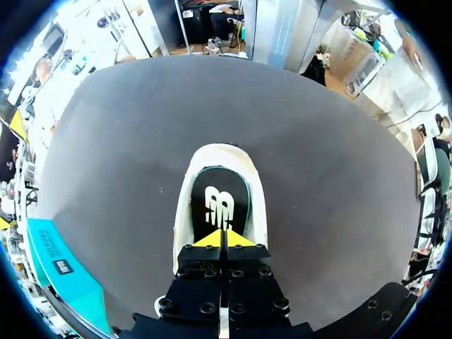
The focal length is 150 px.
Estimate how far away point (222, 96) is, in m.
0.266
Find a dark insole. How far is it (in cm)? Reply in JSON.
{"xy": [220, 193], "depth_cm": 14.1}
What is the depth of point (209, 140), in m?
0.245
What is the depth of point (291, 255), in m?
0.196
